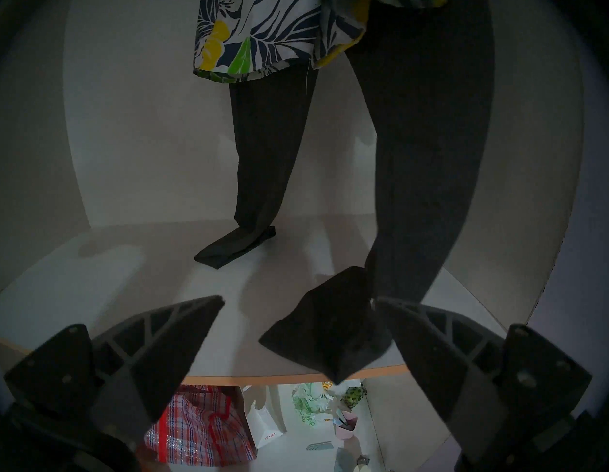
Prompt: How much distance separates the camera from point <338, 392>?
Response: The depth is 884mm.

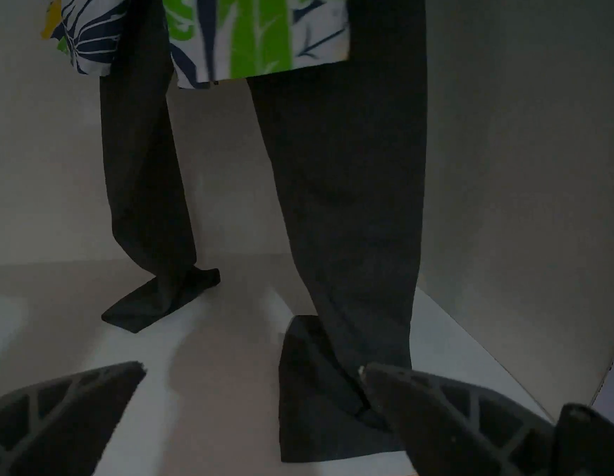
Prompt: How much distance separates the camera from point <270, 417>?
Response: The depth is 295mm.

